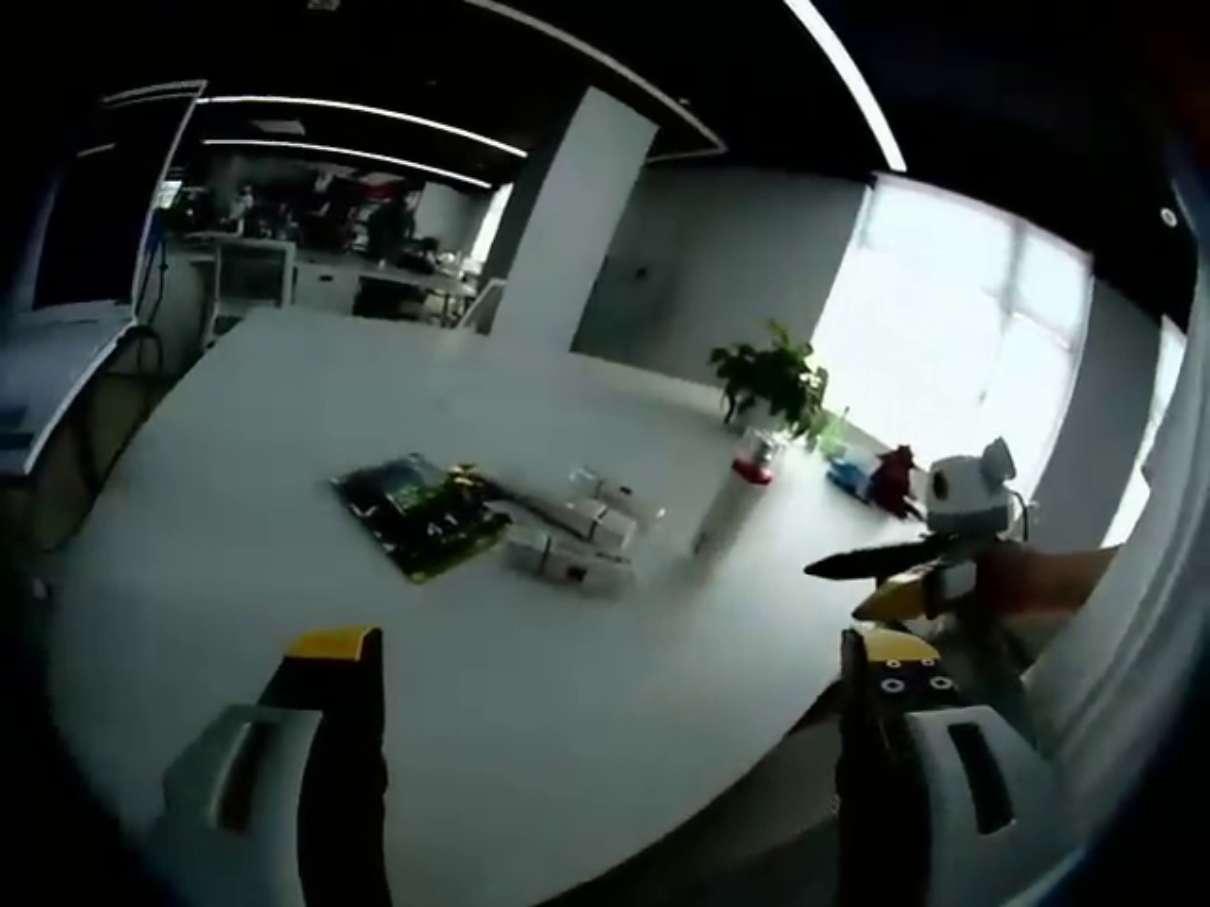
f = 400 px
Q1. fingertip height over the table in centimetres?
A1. 14 cm.

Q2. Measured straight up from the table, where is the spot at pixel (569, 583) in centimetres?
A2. 0 cm.

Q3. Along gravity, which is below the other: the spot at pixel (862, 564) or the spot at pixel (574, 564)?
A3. The spot at pixel (574, 564).

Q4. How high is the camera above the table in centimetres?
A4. 23 cm.

